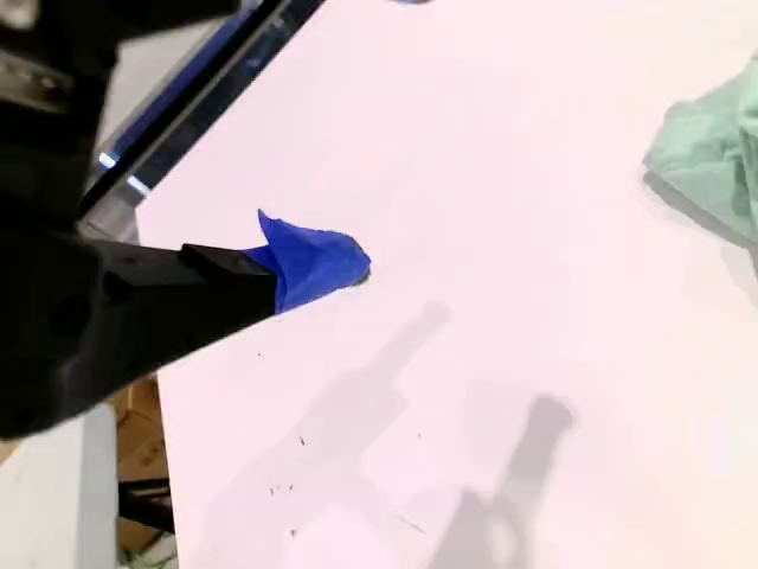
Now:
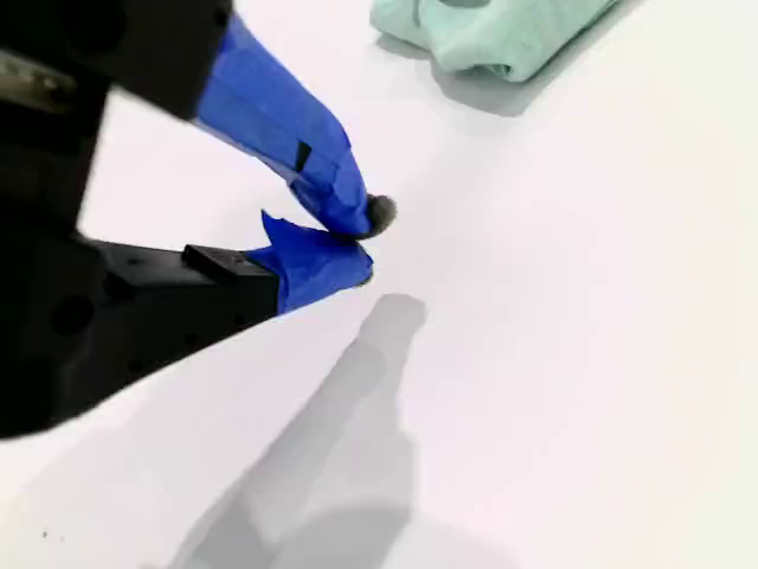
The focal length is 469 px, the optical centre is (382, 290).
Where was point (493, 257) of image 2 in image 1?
out of view
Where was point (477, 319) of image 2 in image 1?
out of view
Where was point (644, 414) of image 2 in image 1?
out of view
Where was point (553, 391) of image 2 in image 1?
out of view
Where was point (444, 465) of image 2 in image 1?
out of view
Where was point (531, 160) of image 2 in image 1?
out of view
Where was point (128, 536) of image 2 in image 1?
out of view
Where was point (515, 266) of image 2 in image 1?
out of view
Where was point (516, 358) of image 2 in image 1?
out of view
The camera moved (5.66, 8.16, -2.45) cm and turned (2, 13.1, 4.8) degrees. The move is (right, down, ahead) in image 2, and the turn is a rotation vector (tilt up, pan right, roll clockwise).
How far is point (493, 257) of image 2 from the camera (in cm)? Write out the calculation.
Match in image 1: out of view, so can't triangulate
Estimated depth ≈ 13.0 cm
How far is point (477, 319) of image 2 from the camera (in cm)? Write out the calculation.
Match in image 1: out of view, so can't triangulate
Estimated depth ≈ 12.2 cm
